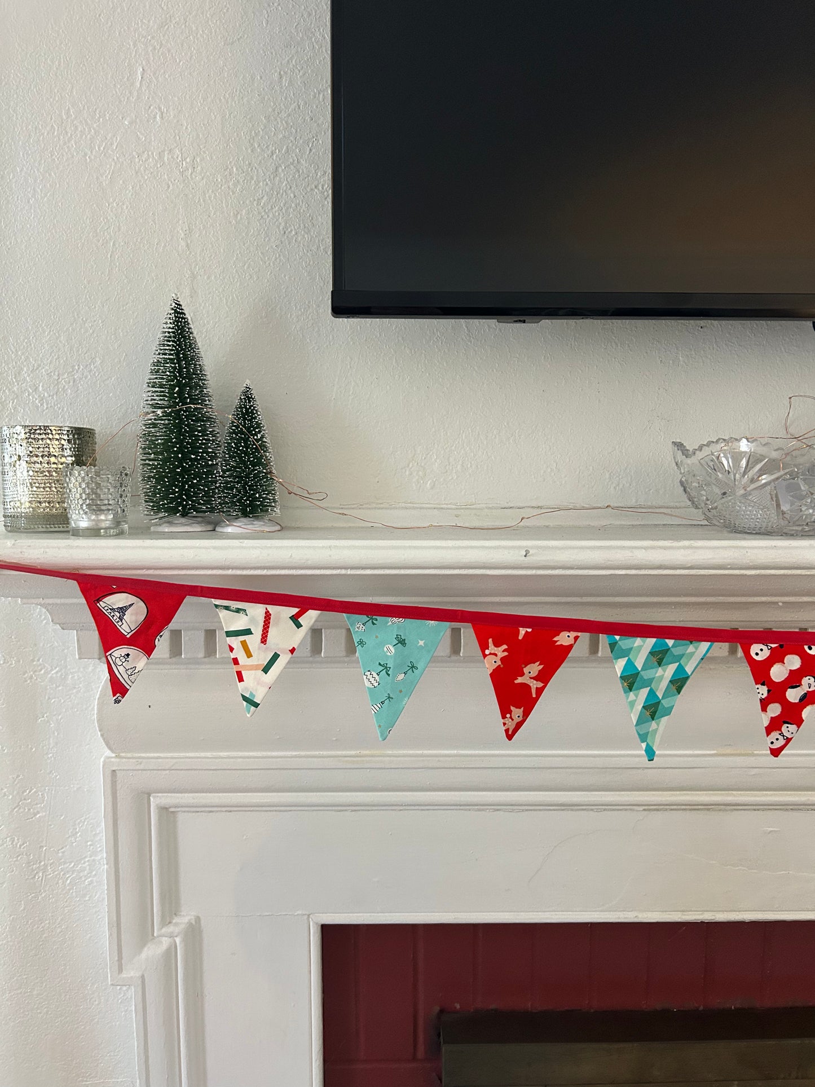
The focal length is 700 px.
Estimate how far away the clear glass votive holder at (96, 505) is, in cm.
73.9
